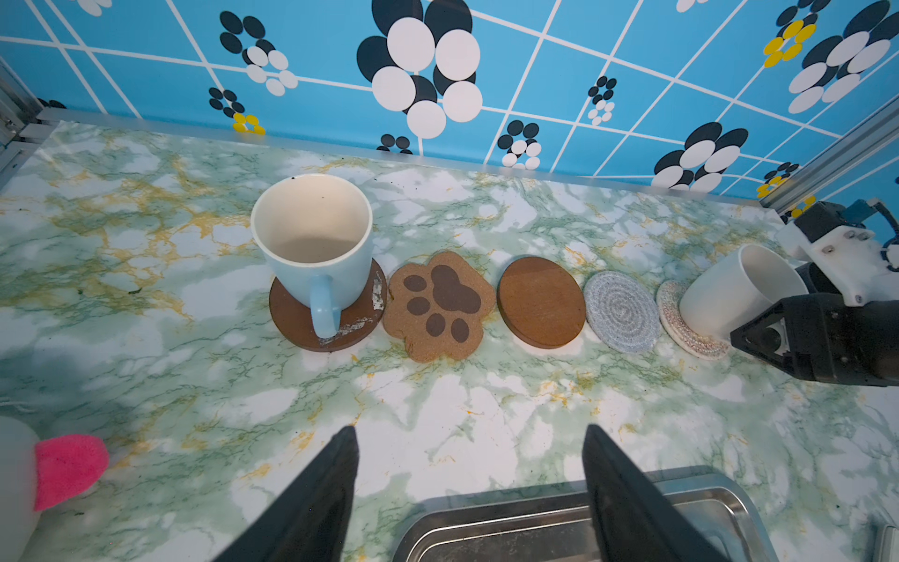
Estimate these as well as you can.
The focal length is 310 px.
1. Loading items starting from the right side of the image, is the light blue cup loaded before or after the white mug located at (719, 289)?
After
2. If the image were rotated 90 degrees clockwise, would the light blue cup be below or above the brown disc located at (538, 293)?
Above
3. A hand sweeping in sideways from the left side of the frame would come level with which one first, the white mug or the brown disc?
The brown disc
